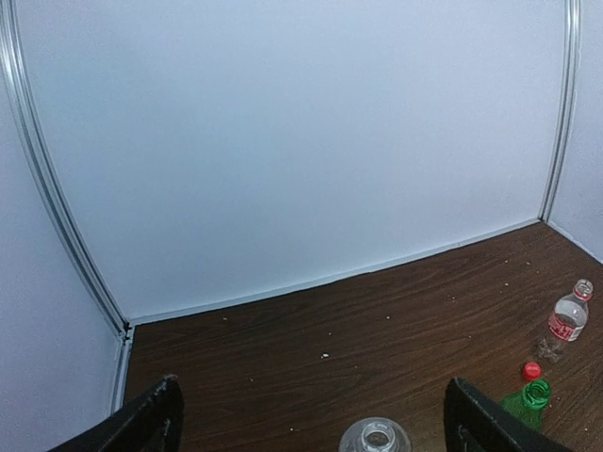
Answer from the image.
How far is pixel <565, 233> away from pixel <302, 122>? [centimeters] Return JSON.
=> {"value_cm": 82.0}
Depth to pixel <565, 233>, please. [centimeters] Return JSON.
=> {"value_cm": 72.9}
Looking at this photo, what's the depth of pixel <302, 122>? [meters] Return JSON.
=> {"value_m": 0.515}
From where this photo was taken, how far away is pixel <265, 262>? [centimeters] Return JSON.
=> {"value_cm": 62.4}
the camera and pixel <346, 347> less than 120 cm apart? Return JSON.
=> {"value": true}
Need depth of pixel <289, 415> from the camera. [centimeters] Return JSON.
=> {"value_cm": 40.7}
